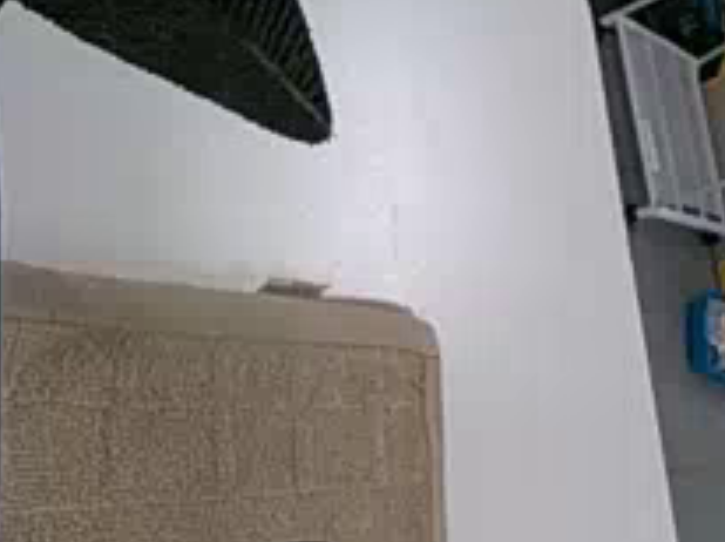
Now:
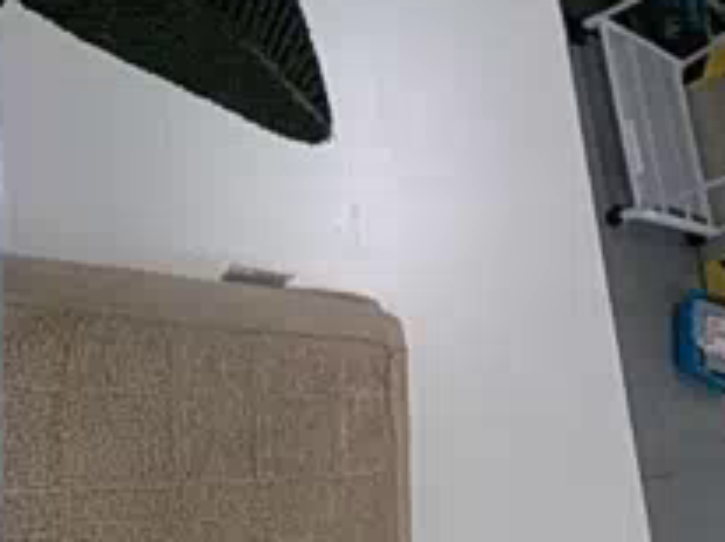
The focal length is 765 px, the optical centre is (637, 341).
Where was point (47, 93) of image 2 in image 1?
[97, 100]
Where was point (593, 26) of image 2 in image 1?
[609, 24]
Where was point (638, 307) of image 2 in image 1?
[652, 306]
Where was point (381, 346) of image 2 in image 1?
[416, 354]
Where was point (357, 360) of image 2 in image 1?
[393, 369]
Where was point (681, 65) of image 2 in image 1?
[697, 63]
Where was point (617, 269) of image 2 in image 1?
[639, 270]
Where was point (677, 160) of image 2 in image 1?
[692, 158]
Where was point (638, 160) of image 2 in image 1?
[654, 159]
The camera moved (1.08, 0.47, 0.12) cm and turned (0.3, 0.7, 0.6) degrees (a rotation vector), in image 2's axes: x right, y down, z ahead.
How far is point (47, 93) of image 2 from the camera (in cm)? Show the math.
In image 1: (97, 100)
Lens distortion: too large to triangulate
Estimated depth: about 25.8 cm
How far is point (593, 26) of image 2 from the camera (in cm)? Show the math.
In image 1: (609, 24)
Lens distortion: small
With the camera's turn undone = (609, 24) rotated by (-0.3, -0.7, -0.6) degrees = (596, 29)
Parallax in x = 596 - 593 = 3 px, too small to triangulate
Estimated depth: about 198.7 cm
